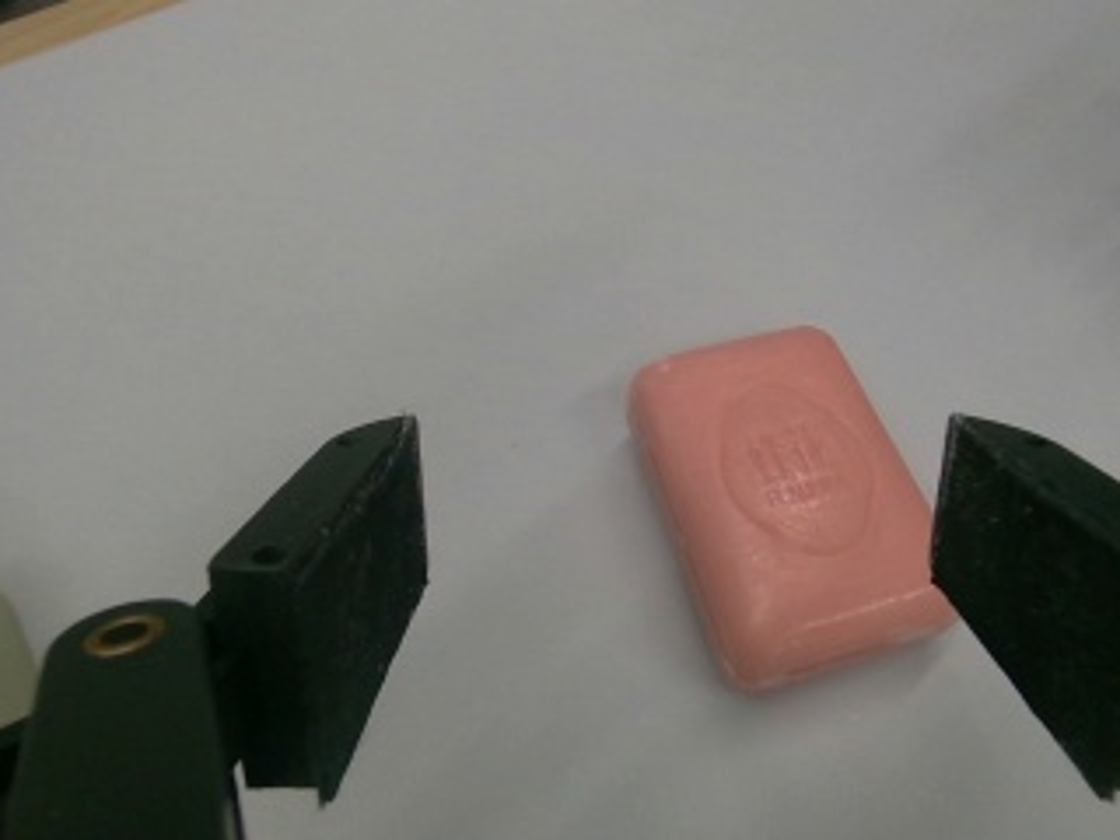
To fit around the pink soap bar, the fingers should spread 52 mm.
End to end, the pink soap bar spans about 74 mm.
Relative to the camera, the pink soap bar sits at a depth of 157 mm.
